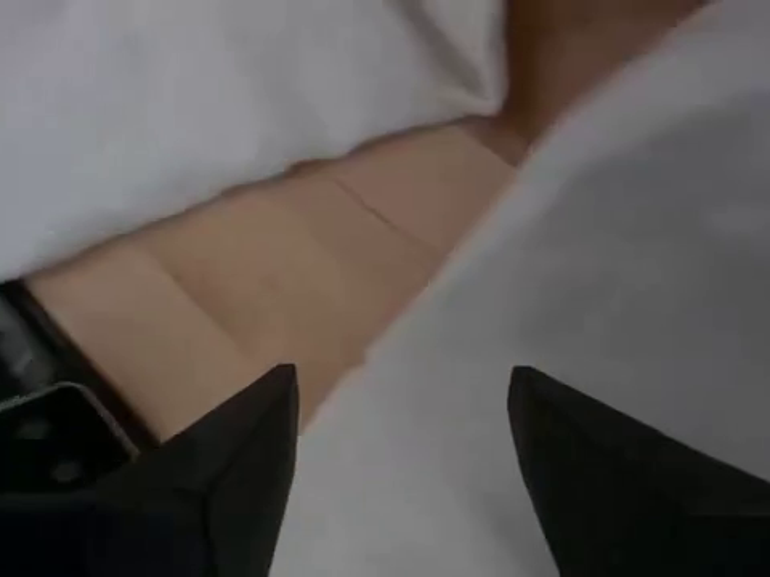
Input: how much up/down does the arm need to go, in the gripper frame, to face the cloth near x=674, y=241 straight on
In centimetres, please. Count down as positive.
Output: -2.8
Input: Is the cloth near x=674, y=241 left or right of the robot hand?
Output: right
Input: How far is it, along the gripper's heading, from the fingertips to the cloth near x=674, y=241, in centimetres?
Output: 0.6
